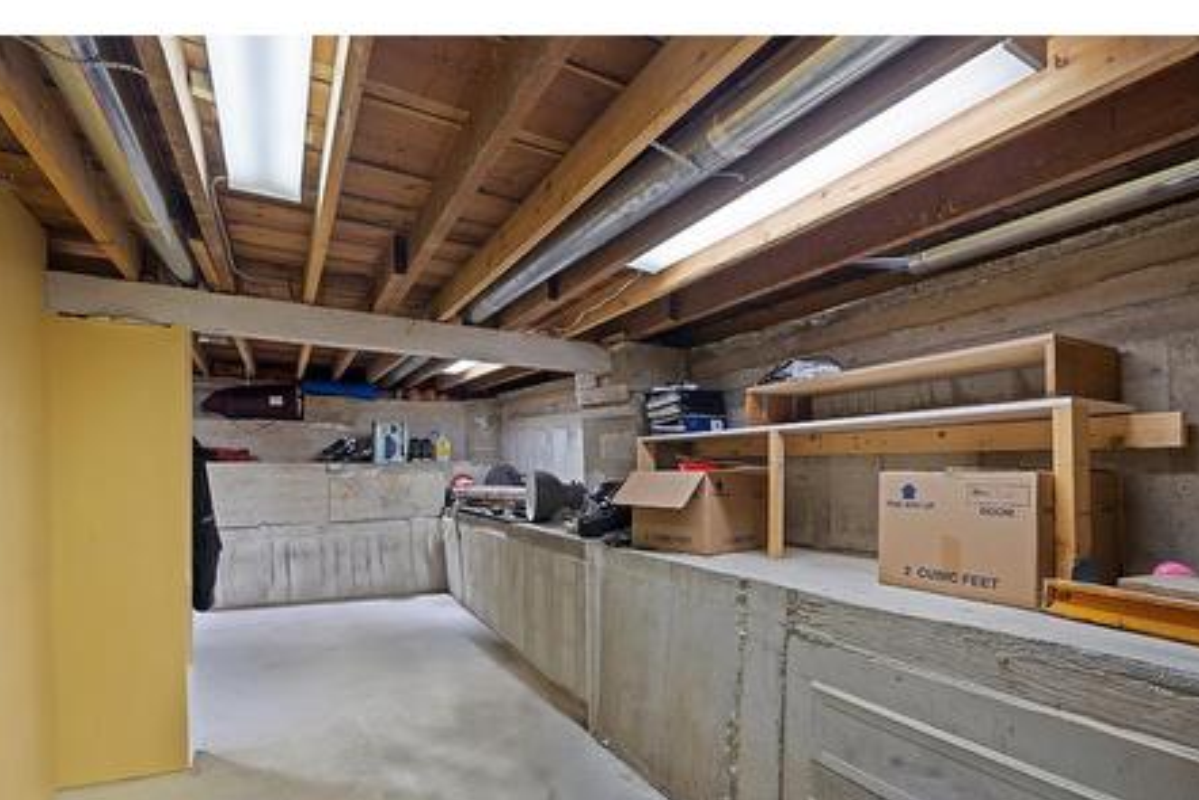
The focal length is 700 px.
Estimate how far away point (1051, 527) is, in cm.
140.0
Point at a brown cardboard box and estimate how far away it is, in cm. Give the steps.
Location: (983, 532)
Opposite edges: (880, 532), (1118, 532)
Span in the image = 1118 - 880 = 238 px
Real span ~ 50.0 cm
Distance from the camera = focal length * real span / span in the image = 700 * 50.0 / 238 = 147.1 cm
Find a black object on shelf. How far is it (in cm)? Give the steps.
Location: (259, 402)
Opposite edges: (204, 402), (305, 405)
Span in the image = sqrt((305 - 204)**2 + (405 - 402)**2) = 101 px
Real span ~ 68.1 cm
Distance from the camera = focal length * real span / span in the image = 700 * 68.1 / 101 = 472.0 cm
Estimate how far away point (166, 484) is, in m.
2.129
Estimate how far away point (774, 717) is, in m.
1.647
